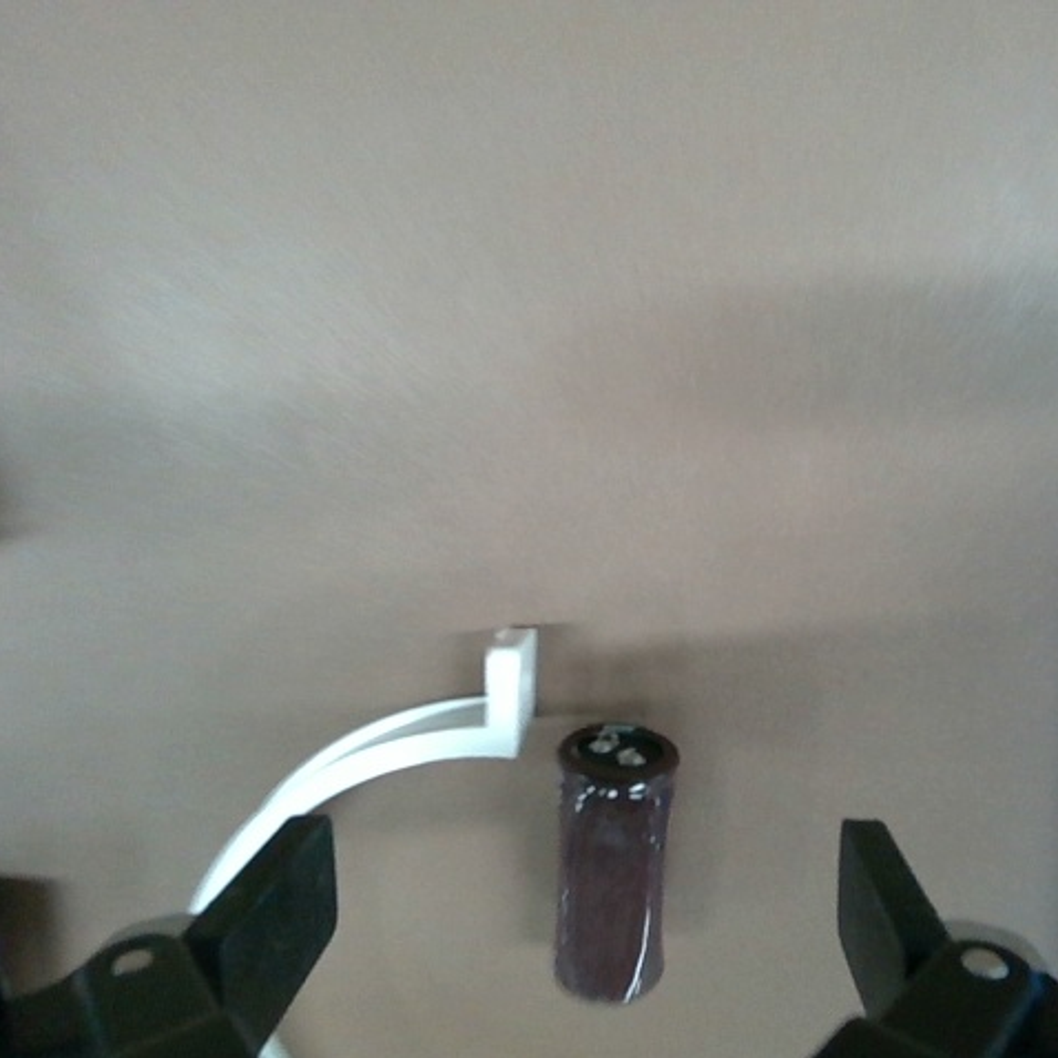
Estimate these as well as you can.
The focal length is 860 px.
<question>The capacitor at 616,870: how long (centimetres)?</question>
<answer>6.7</answer>
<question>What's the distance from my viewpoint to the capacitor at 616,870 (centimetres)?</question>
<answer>20.2</answer>
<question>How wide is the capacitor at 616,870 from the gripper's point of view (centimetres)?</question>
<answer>2.5</answer>
